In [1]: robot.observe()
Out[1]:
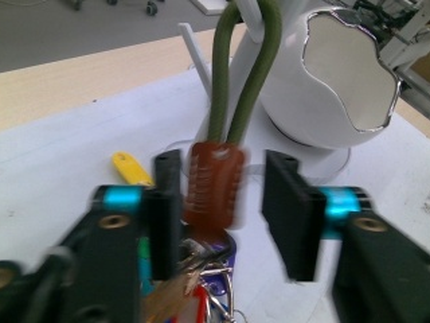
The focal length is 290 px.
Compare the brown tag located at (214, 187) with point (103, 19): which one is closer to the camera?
That's the brown tag located at (214, 187).
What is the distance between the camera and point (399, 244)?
Depth: 66mm.
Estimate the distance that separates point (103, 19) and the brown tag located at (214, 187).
roughly 1600mm
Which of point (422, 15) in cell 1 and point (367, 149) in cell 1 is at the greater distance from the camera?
I think point (422, 15) in cell 1.
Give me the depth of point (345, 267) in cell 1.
The camera is 71mm from point (345, 267) in cell 1.
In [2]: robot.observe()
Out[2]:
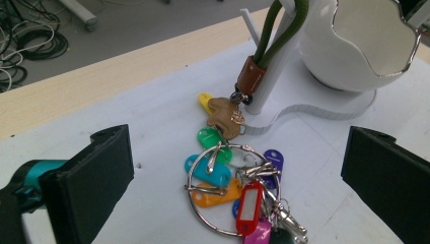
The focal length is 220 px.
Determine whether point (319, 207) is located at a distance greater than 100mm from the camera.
Yep
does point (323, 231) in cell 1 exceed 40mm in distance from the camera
Yep
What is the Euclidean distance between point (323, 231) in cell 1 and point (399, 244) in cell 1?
The distance is about 18mm.
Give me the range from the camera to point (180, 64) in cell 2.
Somewhere near 320mm.
